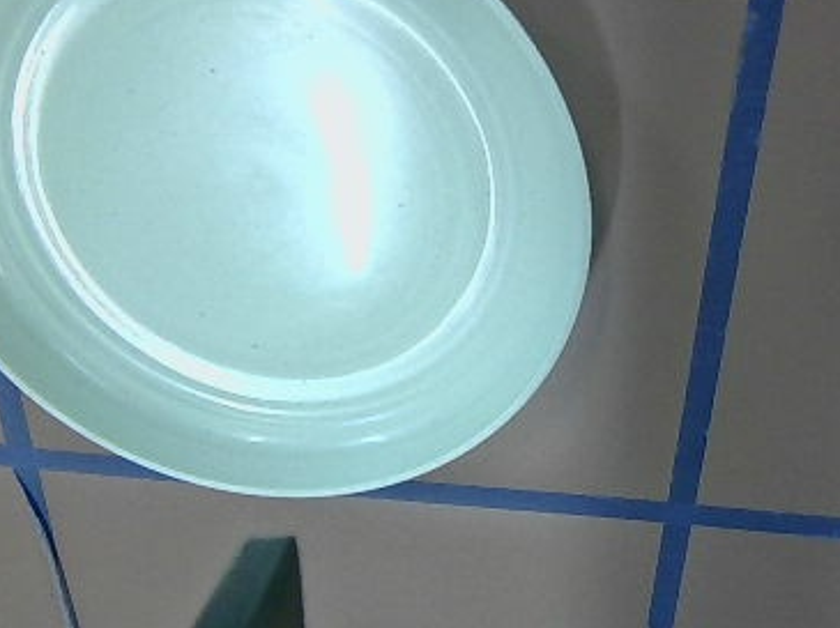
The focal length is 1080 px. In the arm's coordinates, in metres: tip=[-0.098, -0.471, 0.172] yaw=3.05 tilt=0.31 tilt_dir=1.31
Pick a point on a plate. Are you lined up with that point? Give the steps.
Plate: at (242, 185)
Where the gripper would land: (626, 139)
Offset right in the picture: about -0.112 m
Offset up in the picture: about -0.012 m
Picture right, in the arm's axes = (cos(yaw), sin(yaw)) = (cos(3.05), sin(3.05)) = (-0.996, 0.091)
Picture up, in the arm's axes = (-sin(yaw), cos(yaw)) = (-0.091, -0.996)
Move = offset right * picture right + offset up * picture up = -0.112 * (-0.996, 0.091) + (-0.012) * (-0.091, -0.996) = (0.113, 0.002) m
New position = tip + move = (-0.098, -0.471) + (0.113, 0.002) = (0.015, -0.469) m
Distance to move = sqrt(0.113^2 + 0.002^2) = 0.113 m
Lined up (within 0.02 m)? 0.113 >= 0.02, so no
